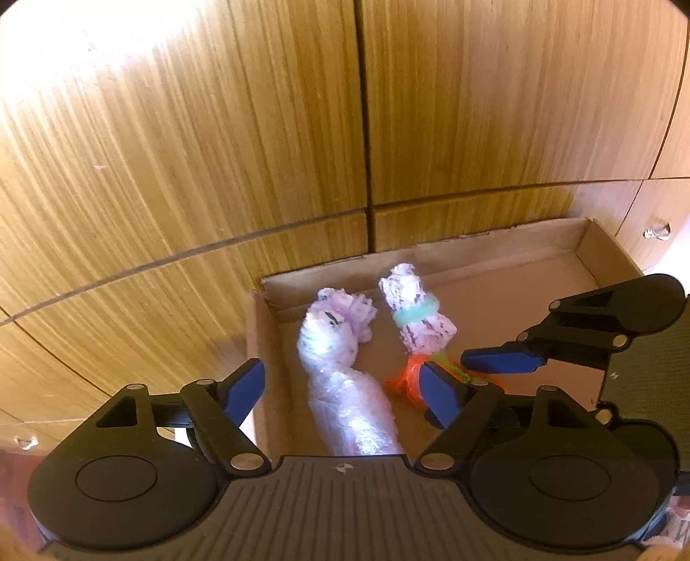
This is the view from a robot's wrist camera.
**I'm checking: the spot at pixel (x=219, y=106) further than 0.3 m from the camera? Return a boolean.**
False

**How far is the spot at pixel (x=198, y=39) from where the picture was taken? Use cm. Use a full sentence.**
Along the camera's viewing axis, the spot at pixel (x=198, y=39) is 10.7 cm out.

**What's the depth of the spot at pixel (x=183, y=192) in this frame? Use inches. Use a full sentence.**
The z-distance from the camera to the spot at pixel (x=183, y=192) is 6.4 in.

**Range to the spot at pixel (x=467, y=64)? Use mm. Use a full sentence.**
The camera is separated from the spot at pixel (x=467, y=64) by 145 mm.

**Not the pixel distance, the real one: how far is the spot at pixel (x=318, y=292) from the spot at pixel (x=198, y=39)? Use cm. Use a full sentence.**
Taking depth into account, the spot at pixel (x=318, y=292) and the spot at pixel (x=198, y=39) are 17.6 cm apart.

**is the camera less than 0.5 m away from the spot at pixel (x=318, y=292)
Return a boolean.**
True

